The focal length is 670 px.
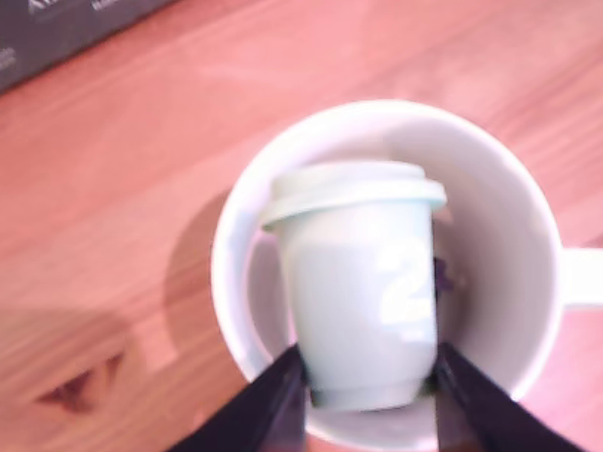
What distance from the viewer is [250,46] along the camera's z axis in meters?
0.249

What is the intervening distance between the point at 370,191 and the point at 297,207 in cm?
1.3

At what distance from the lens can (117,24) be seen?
24.1 centimetres

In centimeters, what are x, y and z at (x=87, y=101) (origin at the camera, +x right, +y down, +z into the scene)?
(-7.6, -4.5, 24.4)

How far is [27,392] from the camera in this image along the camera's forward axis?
0.737ft

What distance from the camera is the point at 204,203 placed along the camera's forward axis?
0.237 metres

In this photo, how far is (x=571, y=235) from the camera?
0.776ft

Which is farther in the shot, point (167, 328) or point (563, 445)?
point (167, 328)

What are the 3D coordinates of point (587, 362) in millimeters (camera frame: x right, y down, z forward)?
(98, 47, 228)

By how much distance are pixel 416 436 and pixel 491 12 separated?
172 millimetres

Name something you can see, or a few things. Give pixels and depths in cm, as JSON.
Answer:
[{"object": "coffee cup", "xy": [515, 214], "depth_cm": 16.3}, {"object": "coffee capsule", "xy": [358, 285], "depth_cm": 11.4}]

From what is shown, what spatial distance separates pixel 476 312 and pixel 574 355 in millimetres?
59

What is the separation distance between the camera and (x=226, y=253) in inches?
6.13

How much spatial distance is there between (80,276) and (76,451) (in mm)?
56

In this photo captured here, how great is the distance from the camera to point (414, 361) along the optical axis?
0.387 feet

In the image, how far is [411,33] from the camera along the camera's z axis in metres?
0.251

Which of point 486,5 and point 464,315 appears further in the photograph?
point 486,5

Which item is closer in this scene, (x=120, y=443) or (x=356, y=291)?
(x=356, y=291)
